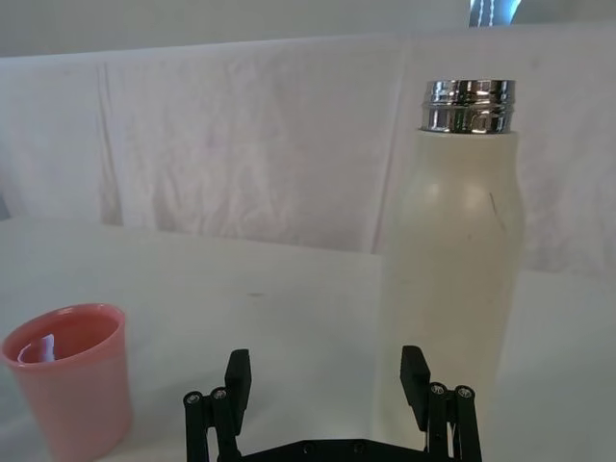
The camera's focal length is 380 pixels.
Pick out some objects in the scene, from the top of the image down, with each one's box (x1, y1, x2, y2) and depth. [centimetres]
1. white cloth: [0, 24, 616, 277], 60.7 cm
2. cream metal bottle: [373, 81, 525, 448], 16.2 cm
3. pink cup: [2, 303, 132, 462], 21.2 cm

